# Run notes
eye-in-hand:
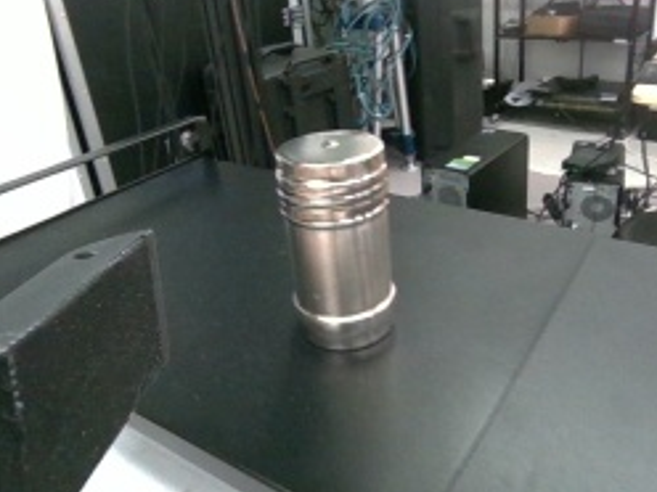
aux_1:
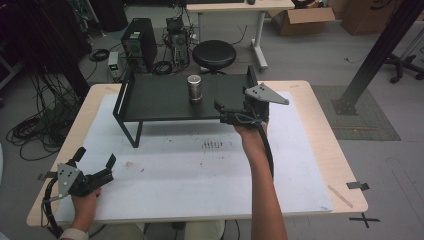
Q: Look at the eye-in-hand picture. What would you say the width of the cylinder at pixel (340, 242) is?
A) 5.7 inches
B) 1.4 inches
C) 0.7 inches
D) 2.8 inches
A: B
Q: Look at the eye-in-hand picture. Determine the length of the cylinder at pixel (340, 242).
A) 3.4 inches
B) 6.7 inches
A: A
